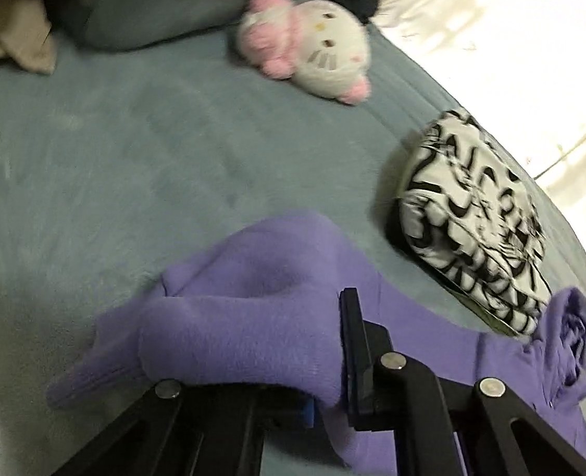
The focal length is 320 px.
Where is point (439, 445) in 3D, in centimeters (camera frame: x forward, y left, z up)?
(5.0, -2.8, -4.3)

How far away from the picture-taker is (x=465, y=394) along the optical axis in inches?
2.69

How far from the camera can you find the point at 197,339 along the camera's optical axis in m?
0.083

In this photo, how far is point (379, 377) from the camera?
77 millimetres

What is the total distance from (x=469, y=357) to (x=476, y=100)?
104.7 centimetres

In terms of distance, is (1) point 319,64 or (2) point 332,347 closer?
(2) point 332,347

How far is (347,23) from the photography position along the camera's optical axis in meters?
0.396

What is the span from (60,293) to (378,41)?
1.029 metres

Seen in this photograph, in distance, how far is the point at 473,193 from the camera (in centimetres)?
35.5

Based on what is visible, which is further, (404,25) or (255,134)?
(404,25)

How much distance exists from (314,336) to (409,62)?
1.070m

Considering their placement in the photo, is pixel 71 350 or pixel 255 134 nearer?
pixel 71 350

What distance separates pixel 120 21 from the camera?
10.22 inches

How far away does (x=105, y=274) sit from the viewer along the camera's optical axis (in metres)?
0.179

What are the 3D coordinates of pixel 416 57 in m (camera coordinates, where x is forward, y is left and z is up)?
(0.990, -0.448, 0.667)

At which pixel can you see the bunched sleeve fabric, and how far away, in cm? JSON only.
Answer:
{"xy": [241, 323], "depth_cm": 8.9}

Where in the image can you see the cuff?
(85,378)

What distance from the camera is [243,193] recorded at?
0.279 meters

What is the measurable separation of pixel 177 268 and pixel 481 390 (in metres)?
0.167
